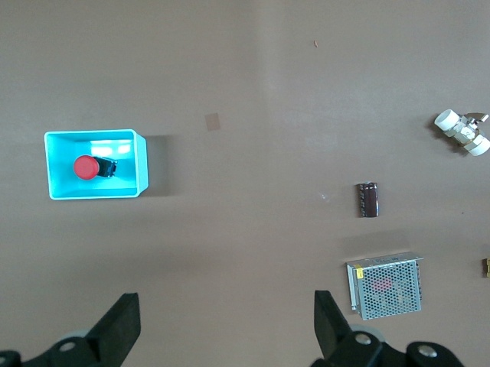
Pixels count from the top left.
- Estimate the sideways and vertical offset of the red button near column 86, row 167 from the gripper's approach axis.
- left by 242mm, then up by 66mm
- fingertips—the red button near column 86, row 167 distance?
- 393mm
